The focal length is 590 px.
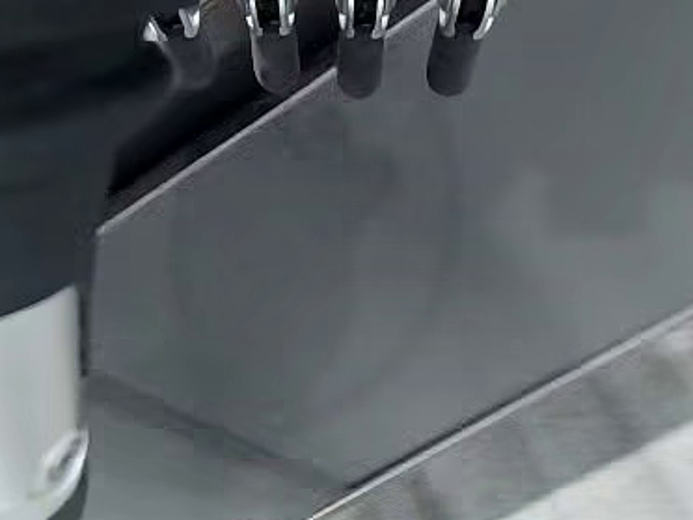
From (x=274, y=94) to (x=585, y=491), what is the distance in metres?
0.57

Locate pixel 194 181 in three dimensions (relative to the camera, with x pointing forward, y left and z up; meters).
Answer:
(0.228, 0.061, 0.031)

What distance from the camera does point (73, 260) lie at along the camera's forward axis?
0.07 metres

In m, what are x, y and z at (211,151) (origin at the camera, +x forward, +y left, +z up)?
(0.221, 0.052, 0.042)

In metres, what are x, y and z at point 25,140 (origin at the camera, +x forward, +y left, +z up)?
(0.059, 0.034, 0.012)

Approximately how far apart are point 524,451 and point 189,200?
55.5cm

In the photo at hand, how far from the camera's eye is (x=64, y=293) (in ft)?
0.25

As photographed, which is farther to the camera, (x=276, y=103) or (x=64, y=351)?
(x=276, y=103)

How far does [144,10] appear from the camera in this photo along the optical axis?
0.211 ft

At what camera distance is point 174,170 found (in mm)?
222

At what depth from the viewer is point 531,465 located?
0.66 m

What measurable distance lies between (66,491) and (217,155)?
0.15m

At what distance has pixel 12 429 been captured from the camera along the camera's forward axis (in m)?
0.08

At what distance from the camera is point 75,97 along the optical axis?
6.2cm

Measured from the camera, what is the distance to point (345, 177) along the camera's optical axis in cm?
25.1

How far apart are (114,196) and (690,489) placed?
0.60 meters

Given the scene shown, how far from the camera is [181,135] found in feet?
0.70

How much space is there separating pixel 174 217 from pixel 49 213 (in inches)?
6.89
